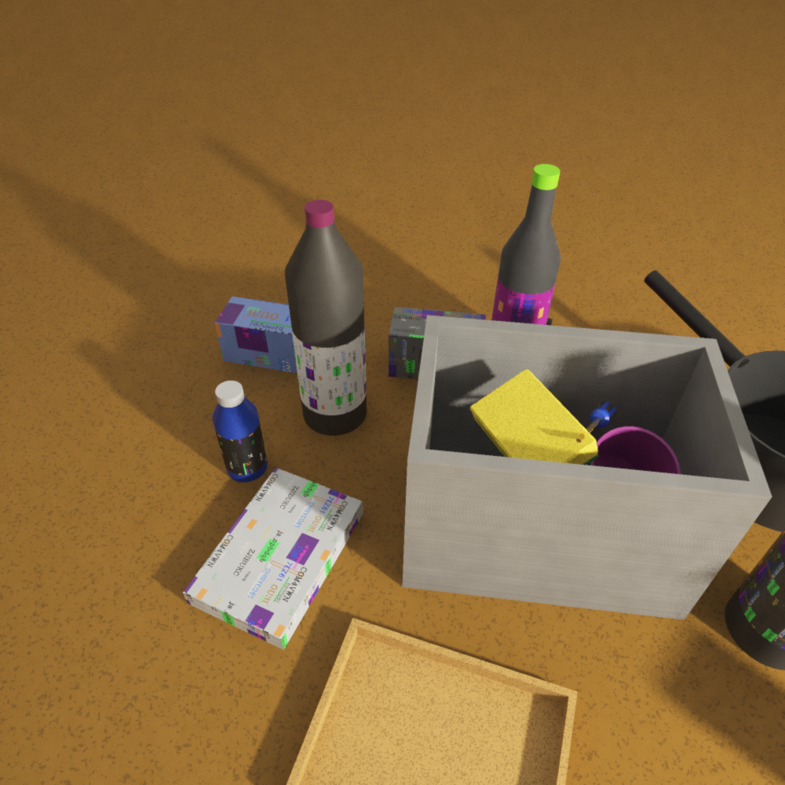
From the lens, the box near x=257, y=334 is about 91.2 centimeters away.
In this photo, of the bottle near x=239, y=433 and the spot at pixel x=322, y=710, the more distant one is the bottle near x=239, y=433.
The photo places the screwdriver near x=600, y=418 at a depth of 66.3 centimeters.
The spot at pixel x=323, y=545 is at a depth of 71.6 centimeters.
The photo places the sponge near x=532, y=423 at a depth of 62.9 centimeters.
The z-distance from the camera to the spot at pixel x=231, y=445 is 75.9 centimeters.
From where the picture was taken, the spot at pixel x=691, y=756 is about 59.5 centimeters away.
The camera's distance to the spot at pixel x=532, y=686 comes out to 62.0 centimeters.
